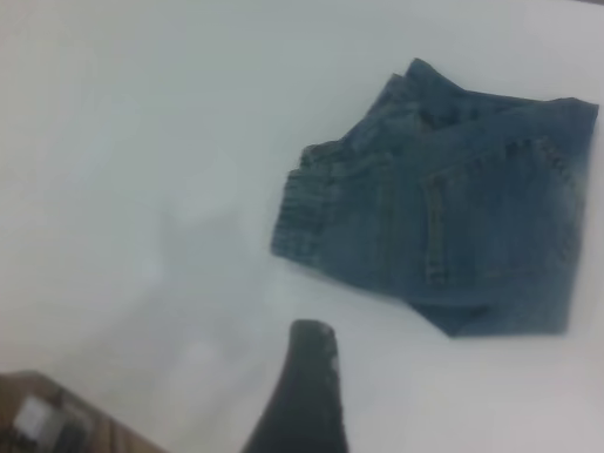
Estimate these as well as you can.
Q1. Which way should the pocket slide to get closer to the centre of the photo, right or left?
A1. left

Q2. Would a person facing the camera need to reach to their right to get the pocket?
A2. no

